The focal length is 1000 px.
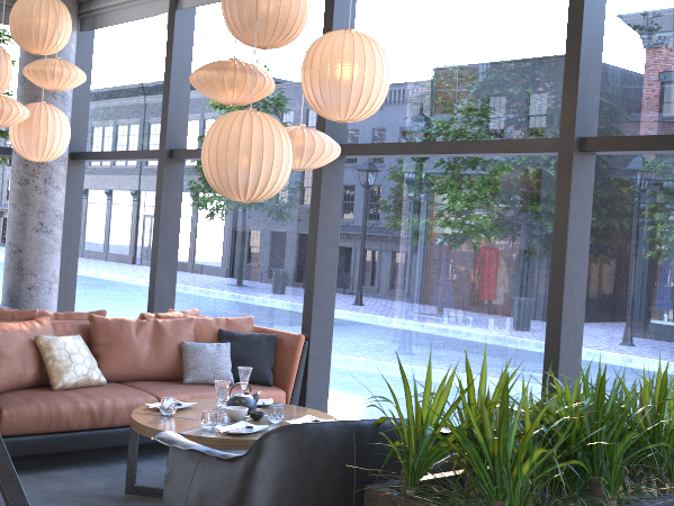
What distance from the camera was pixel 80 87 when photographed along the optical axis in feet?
32.0

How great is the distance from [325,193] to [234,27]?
180 cm

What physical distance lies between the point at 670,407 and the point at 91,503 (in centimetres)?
286

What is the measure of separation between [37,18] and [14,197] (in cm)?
219

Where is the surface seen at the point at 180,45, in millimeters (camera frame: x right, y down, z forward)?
(-1300, -1731, 8349)

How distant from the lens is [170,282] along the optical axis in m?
8.44

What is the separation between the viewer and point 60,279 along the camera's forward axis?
9.75m

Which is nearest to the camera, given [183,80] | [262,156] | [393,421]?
[393,421]

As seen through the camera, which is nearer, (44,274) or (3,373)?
(3,373)

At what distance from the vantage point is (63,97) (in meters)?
9.40

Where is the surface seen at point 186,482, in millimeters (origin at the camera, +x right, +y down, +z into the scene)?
(-576, 882, 3883)

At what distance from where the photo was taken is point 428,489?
3470mm

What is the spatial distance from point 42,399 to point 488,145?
289cm

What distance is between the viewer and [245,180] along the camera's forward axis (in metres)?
4.97

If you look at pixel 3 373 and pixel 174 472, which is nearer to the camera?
pixel 174 472

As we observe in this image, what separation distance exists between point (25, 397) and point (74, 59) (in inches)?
186

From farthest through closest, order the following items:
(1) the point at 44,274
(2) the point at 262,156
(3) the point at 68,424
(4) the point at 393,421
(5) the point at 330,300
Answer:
(1) the point at 44,274
(5) the point at 330,300
(3) the point at 68,424
(2) the point at 262,156
(4) the point at 393,421

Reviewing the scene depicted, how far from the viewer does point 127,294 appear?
2871cm

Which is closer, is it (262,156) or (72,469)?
(262,156)

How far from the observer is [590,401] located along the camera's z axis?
13.4 ft

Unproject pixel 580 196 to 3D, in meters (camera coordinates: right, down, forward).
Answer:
(1.29, -0.30, 5.23)

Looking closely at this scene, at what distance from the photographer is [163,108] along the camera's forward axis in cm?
836

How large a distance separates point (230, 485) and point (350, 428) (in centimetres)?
48
